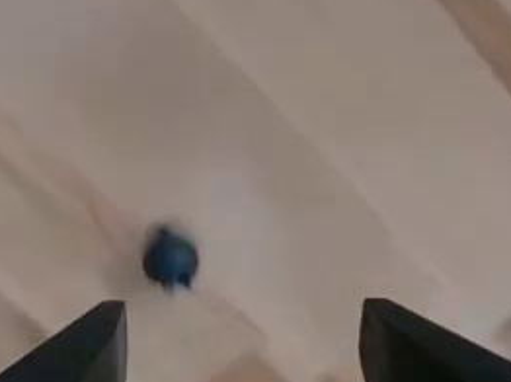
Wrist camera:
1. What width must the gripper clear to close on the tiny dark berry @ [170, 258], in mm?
approximately 15mm
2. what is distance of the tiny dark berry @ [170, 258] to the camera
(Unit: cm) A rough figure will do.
approximately 17cm
